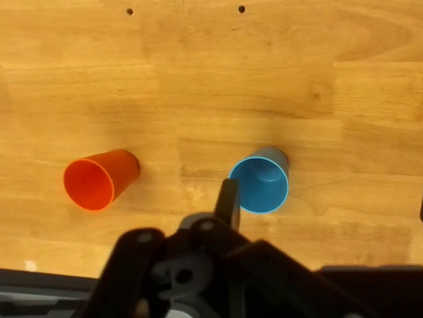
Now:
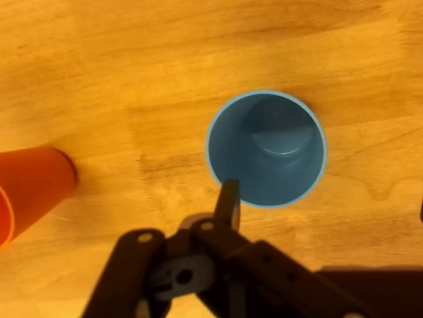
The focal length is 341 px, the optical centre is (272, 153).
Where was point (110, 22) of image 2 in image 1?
[179, 88]
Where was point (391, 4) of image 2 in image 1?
[338, 113]
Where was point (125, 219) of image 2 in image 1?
[165, 202]
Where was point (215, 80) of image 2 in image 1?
[235, 132]
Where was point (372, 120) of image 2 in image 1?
[320, 171]
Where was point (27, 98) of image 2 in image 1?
[117, 119]
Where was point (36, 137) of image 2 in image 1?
[117, 143]
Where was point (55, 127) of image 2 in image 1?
[131, 140]
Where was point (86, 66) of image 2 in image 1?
[159, 109]
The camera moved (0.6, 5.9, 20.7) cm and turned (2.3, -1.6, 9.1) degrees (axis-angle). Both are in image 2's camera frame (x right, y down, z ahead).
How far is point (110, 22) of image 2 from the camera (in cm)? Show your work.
Match in image 1: (179, 88)
Lens distortion: small
With the camera's turn undone = (179, 88) rotated by (-2.3, 1.6, -9.1) degrees = (182, 117)
Disparity in y = 117 - 22 = 95 px
Pixels from centre = 117 - 153 = -36 px
Depth = (focal length · move down - pixels from centre · move ahead) / disparity = (341 · 5.9 - (-36) · 20.7) / 95 = (2011.9 - (-745.2)) / 95 = 2757.1 / 95 = 29.0 cm
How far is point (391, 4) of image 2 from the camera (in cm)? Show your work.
Match in image 1: (338, 113)
Lens distortion: small
With the camera's turn undone = (338, 113) rotated by (-2.3, 1.6, -9.1) degrees = (341, 116)
Disparity in y = 116 - 4 = 112 px
Pixels from centre = 116 - 153 = -37 px
Depth = (focal length · move down - pixels from centre · move ahead) / disparity = (341 · 5.9 - (-37) · 20.7) / 112 = (2011.9 - (-765.9)) / 112 = 2777.8 / 112 = 24.8 cm
